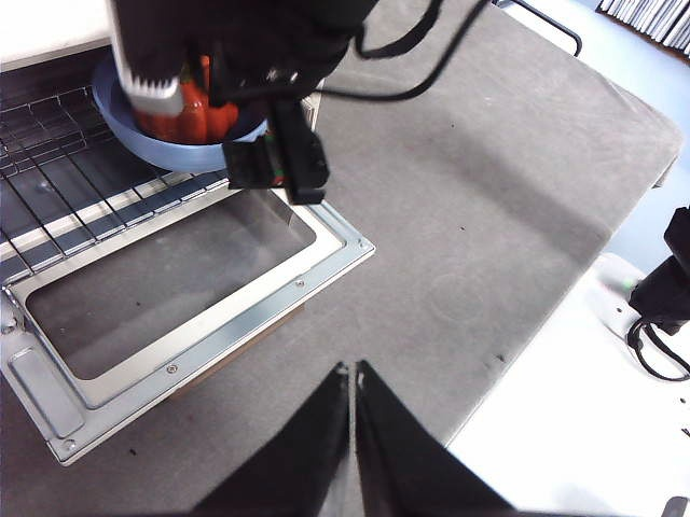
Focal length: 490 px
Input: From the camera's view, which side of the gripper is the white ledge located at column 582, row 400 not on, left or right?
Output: left
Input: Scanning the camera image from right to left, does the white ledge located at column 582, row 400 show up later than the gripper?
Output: no
